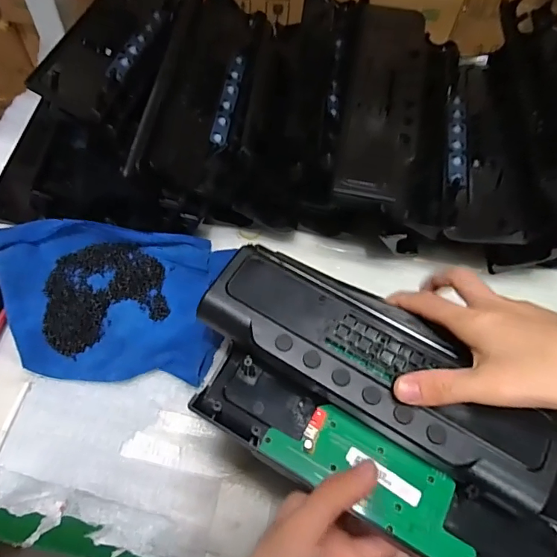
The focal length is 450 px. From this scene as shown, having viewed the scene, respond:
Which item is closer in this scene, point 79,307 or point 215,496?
point 215,496

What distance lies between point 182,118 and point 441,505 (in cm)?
36.5

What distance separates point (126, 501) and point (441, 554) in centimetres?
22.1

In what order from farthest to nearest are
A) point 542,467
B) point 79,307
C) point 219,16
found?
point 219,16
point 79,307
point 542,467

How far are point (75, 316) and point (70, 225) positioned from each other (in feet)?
0.31

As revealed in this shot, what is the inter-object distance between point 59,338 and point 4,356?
0.05 metres

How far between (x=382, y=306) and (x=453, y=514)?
14.6 centimetres

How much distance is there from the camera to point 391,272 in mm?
456

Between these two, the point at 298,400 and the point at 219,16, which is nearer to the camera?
the point at 298,400

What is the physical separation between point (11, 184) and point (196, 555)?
0.42m

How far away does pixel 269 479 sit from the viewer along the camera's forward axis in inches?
13.70

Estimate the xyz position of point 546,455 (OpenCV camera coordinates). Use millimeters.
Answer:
(158, 107, 288)

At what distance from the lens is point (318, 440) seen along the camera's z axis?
0.30 m

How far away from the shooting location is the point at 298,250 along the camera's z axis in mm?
463

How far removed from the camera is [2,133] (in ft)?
1.68

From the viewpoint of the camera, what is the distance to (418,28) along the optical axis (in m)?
0.49

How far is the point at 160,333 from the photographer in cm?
40.0

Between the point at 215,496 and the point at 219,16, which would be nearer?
the point at 215,496

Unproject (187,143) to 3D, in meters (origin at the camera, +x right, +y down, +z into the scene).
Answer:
(-0.086, -0.121, 0.407)

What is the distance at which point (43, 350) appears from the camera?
38.0cm

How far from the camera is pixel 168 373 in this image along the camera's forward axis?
1.257 ft

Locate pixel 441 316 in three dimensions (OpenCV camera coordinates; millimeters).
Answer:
(113, 28, 338)

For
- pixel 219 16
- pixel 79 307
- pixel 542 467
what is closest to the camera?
pixel 542 467
